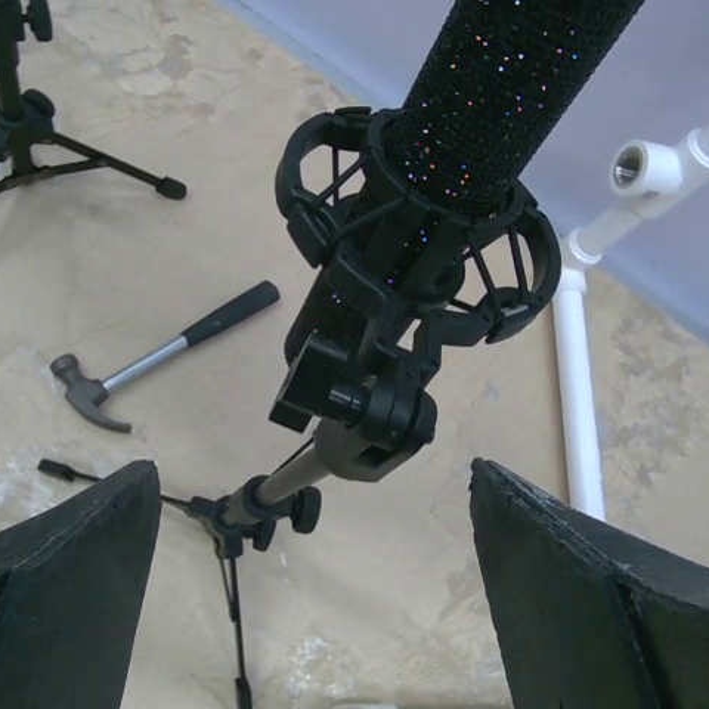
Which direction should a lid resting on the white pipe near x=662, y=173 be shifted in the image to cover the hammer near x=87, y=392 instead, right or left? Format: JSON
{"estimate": "left"}

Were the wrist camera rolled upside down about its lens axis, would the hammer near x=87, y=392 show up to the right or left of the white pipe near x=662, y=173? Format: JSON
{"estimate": "right"}

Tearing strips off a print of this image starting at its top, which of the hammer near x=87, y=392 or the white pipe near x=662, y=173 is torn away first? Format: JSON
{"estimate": "the white pipe"}

